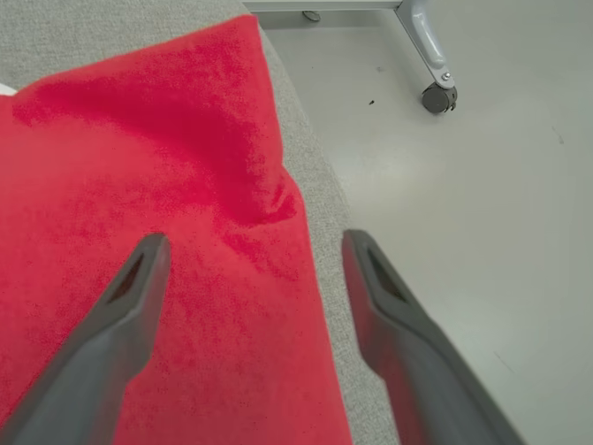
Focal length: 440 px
1. Can you estimate how far point (7, 147) is from point (85, 6)? Answer in mm.
101
2. How far into the scene is point (85, 6), counting from the camera? Answer in mm.
213
3. depth of point (83, 36)
Answer in mm.
204
4. What distance separates point (19, 31) from the camera? Answer in mm.
188
5. Tell me the distance from the viewpoint to point (7, 147). Answer in mm.
158
6. distance camera point (134, 16)
Answer in mm.
225
